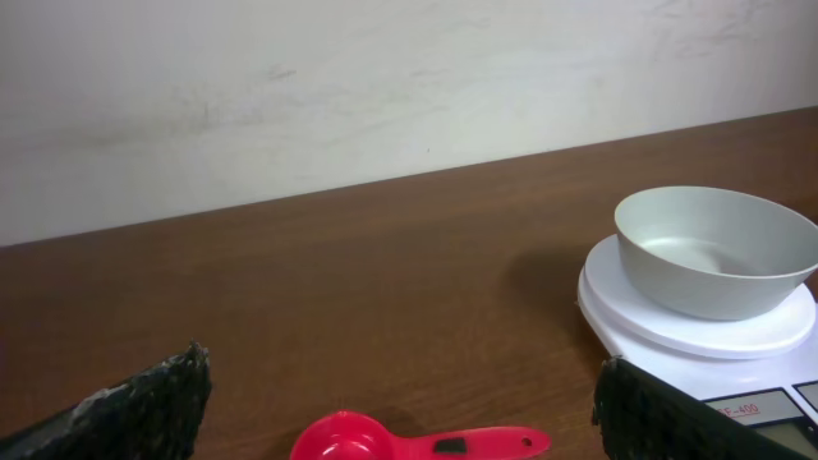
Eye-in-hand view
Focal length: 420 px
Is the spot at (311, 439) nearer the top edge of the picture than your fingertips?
No.
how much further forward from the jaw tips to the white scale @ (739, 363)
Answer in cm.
Around 12.4 cm forward.
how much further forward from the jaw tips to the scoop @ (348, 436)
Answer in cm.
Around 9.9 cm forward.
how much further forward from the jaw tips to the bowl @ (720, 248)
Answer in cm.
Around 21.1 cm forward.
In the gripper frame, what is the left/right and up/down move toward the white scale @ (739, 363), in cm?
You'd move 20.7 cm to the right and 11.6 cm down.
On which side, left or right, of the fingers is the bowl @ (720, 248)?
Right, no doubt.
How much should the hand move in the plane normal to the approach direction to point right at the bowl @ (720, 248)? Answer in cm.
In the end effector's frame, pointing the fingers straight at the bowl @ (720, 248) calls for a shift of 24.2 cm to the right and 8.1 cm down.
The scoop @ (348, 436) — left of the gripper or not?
yes
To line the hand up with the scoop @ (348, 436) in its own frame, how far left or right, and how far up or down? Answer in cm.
To line the gripper up with the scoop @ (348, 436) in its own frame, it should move 3.7 cm to the left and 15.0 cm down.
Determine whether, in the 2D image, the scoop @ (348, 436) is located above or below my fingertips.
In the 2D image, the scoop @ (348, 436) is below the fingertips.
